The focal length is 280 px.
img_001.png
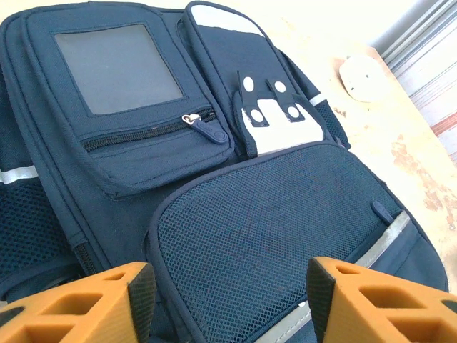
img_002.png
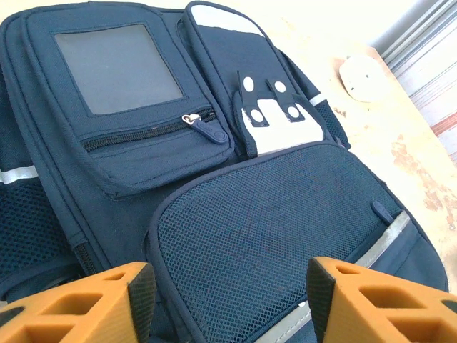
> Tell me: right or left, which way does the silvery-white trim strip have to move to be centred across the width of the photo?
right
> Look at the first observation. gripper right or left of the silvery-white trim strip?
right
